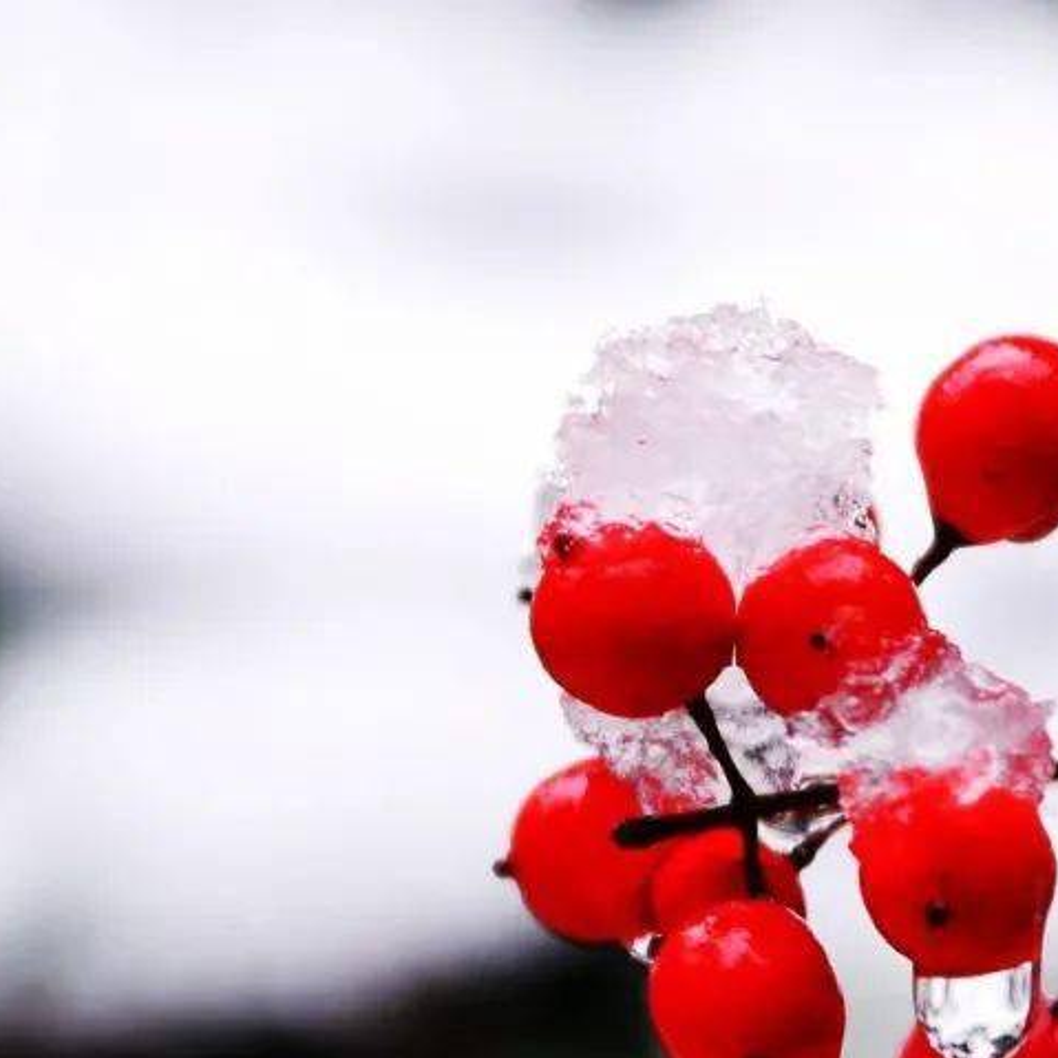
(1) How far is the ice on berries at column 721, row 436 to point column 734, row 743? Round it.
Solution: Approximately 1 centimetre
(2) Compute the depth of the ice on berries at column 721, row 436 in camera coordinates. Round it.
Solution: Approximately 12 centimetres
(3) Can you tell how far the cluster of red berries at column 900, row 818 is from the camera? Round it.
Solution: Approximately 12 centimetres
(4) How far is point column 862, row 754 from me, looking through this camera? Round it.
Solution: Approximately 12 centimetres
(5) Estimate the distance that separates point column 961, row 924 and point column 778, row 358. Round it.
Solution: Approximately 2 centimetres
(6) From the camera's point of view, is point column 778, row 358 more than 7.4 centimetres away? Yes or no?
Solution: Yes
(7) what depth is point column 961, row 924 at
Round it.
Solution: Approximately 12 centimetres
